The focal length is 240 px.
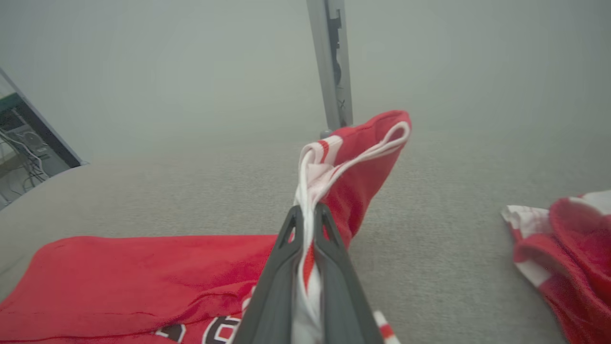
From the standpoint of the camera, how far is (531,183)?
22.1cm

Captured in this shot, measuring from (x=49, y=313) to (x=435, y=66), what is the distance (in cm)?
70.7

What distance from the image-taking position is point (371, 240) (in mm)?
205

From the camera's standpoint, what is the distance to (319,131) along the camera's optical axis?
2.173ft

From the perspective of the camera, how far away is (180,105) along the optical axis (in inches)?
27.11

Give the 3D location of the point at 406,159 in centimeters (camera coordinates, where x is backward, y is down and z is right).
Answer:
(-28.6, -3.7, 12.3)

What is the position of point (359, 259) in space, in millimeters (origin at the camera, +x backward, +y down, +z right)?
(-193, 57, 44)

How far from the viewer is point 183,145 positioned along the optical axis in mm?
773

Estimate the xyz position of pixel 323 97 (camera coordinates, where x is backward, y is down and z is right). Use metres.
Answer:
(-0.603, -0.237, 0.048)

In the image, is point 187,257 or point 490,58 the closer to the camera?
point 187,257

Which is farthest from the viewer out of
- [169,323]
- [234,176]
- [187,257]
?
[234,176]

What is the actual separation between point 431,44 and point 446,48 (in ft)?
0.106

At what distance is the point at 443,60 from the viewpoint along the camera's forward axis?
500 mm

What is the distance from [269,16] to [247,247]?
1.744 feet

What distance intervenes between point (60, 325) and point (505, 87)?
31.16 inches

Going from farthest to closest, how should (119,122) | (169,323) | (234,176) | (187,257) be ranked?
(119,122) → (234,176) → (187,257) → (169,323)

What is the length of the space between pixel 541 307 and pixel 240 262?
0.210 meters

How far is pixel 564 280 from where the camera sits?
5.34 inches

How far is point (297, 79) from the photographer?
58.7 centimetres

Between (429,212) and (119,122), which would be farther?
(119,122)

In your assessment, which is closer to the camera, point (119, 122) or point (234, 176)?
point (234, 176)

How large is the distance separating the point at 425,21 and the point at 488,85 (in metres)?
0.201

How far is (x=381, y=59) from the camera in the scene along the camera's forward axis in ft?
1.723
